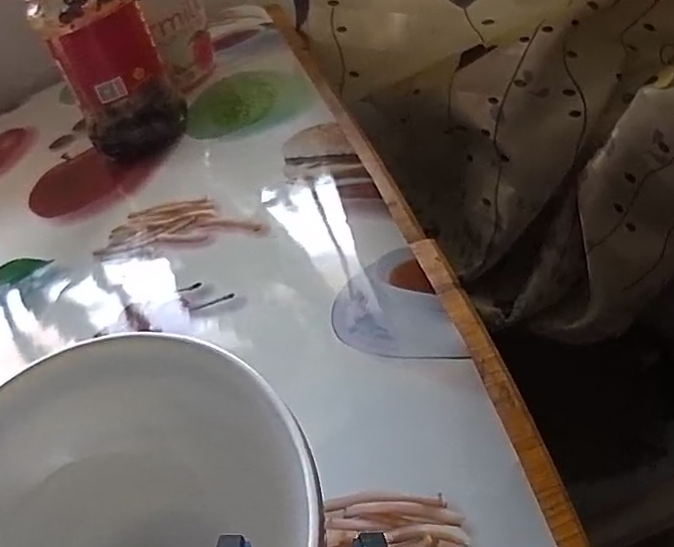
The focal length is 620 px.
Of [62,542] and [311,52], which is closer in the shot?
[62,542]

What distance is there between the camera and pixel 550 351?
1.689 feet

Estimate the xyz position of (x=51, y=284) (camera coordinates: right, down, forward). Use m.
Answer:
(-0.148, 0.001, 0.299)

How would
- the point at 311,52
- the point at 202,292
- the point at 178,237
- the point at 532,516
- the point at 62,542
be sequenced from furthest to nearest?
the point at 311,52 → the point at 178,237 → the point at 202,292 → the point at 532,516 → the point at 62,542

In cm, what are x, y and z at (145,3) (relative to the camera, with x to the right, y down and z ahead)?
(-12.0, -18.3, 36.9)

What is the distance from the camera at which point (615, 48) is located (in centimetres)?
38.9

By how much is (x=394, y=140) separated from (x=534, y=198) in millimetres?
130

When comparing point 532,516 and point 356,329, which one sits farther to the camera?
point 356,329

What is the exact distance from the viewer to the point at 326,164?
314 millimetres

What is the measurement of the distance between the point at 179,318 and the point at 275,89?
20.1 cm

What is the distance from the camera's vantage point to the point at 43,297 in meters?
0.293

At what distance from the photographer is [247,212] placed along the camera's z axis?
0.300 metres

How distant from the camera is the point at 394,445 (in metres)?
0.191

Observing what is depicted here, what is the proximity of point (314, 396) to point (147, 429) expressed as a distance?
0.077 metres

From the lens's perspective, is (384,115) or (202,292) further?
(384,115)

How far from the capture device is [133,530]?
142 mm

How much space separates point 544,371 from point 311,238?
314 millimetres

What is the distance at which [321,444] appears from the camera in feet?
0.647

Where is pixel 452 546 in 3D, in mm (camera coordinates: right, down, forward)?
(34, 77, 163)

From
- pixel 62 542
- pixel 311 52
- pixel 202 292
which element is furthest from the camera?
pixel 311 52

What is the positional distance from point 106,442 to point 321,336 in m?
0.101

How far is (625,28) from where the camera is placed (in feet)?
1.253

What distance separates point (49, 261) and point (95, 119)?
0.320 ft
